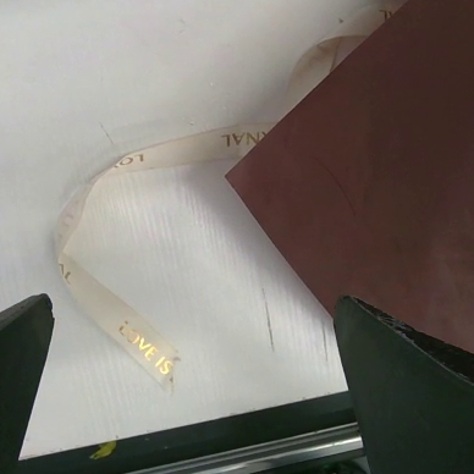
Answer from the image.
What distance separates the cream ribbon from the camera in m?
0.336m.
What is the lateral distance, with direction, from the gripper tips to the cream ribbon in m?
0.059m left.
